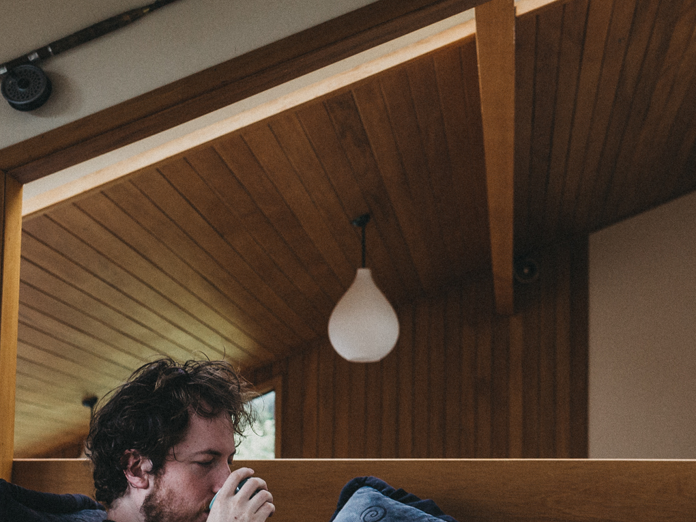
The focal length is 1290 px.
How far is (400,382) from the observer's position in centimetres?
779

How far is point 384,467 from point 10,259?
951mm

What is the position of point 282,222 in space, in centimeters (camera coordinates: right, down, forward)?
(-27, -16, 551)

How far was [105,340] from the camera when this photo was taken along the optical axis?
5.81 m

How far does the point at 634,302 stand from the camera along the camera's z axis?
7770mm

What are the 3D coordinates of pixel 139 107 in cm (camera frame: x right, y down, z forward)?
(-45, -34, 298)

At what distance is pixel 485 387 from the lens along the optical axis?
7.74m

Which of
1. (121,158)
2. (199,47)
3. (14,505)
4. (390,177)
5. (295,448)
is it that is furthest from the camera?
(295,448)

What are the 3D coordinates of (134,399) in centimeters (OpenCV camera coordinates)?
(-33, 22, 207)

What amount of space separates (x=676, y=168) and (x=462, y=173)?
1782 mm

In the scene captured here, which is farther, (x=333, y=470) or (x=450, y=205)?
(x=450, y=205)

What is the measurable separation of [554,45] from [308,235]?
1515mm

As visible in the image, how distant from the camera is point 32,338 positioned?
17.4 ft

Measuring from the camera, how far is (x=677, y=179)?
7.38 meters

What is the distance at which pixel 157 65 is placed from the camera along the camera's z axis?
2.97m

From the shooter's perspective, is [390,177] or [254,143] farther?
[390,177]

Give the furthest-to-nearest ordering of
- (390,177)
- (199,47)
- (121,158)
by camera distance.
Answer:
(390,177), (121,158), (199,47)

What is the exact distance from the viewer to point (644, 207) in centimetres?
777

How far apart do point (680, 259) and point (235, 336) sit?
9.17 ft

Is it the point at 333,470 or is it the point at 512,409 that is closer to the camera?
the point at 333,470

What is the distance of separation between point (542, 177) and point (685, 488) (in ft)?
12.6

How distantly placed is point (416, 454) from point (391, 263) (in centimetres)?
137

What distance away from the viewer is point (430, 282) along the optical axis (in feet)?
25.0
